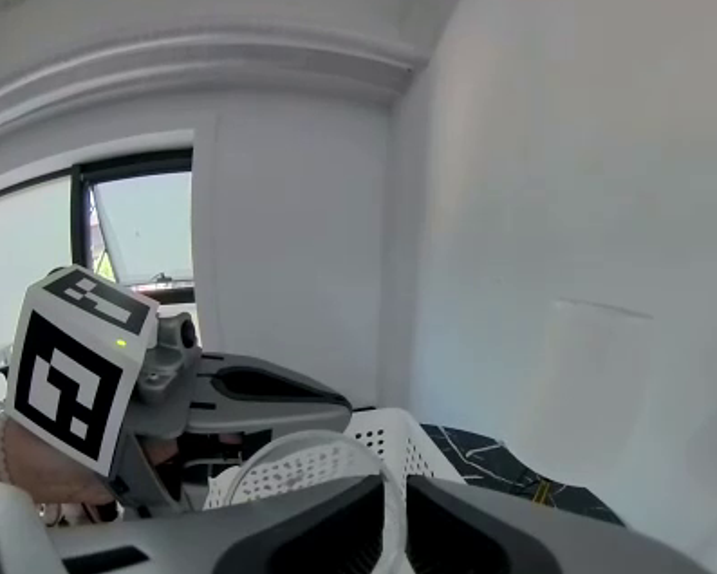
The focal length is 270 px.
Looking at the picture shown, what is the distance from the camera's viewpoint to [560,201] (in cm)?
47.7

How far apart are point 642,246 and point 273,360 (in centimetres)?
163.4

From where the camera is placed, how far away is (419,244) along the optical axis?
112.6cm

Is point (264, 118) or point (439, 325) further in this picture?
point (264, 118)

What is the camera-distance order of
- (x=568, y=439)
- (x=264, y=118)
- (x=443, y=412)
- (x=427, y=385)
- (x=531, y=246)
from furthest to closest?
1. (x=264, y=118)
2. (x=427, y=385)
3. (x=443, y=412)
4. (x=531, y=246)
5. (x=568, y=439)

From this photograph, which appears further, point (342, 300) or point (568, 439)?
point (342, 300)

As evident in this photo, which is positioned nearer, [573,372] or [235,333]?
[573,372]

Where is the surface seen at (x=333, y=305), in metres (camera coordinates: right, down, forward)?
(-0.147, 0.106, 1.583)

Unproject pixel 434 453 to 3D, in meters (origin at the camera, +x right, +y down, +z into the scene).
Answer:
(0.078, 0.176, 0.246)

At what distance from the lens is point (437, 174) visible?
98.6 cm

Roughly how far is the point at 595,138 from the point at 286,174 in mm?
1366

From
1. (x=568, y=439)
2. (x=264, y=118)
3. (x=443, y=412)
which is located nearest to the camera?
(x=568, y=439)

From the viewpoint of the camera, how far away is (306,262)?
1522 mm

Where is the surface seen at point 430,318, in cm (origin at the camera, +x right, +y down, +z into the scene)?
(27.8, 11.8, 102.6)

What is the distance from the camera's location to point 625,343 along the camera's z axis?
31.2 centimetres

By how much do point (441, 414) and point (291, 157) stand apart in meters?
1.446

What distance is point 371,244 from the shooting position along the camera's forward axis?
62.65 inches

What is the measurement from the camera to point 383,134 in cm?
153.0

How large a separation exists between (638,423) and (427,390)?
2.721 ft

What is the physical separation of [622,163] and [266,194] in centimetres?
145.7

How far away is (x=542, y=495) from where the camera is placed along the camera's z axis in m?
0.249

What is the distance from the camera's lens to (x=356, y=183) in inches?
60.40

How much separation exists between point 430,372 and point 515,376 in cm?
46.4
